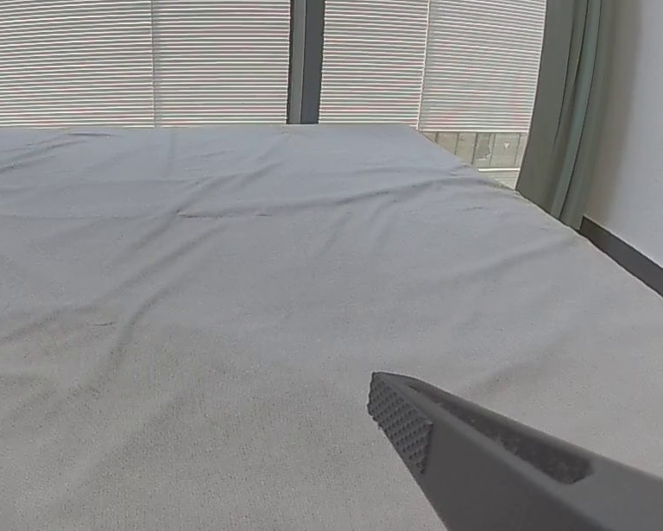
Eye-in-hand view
### How much distance separates the camera from the spot at pixel column 502, row 160 (centimetres)? Reply in plain English.
The distance between the camera and the spot at pixel column 502, row 160 comes out to 181.3 cm.

### What's the depth to the spot at pixel column 316, row 506 (centimetres)? Reply in plain English.
The spot at pixel column 316, row 506 appears at a camera distance of 37.0 cm.

### The spot at pixel column 395, row 201 and the spot at pixel column 126, row 433: which of them is farther from the lens? Reply in plain English.
From the camera's viewpoint, the farther of the spot at pixel column 395, row 201 and the spot at pixel column 126, row 433 is the spot at pixel column 395, row 201.

### how far away is the spot at pixel column 99, row 349 from the camera in this shot
Report lengths in centimetres. Reply in plain English.
In camera coordinates, the spot at pixel column 99, row 349 has a depth of 46.4 cm.

### Which of the spot at pixel column 114, row 464 and the spot at pixel column 450, row 375 is at the front, depth-wise? Reply in plain English.
Between the spot at pixel column 114, row 464 and the spot at pixel column 450, row 375, the one more in the foreground is the spot at pixel column 114, row 464.

### What is the Euclidean distance between the spot at pixel column 114, row 464 and the spot at pixel column 395, row 201 (centimetres)? Reply in plain English.
The spot at pixel column 114, row 464 and the spot at pixel column 395, row 201 are 73.7 cm apart.

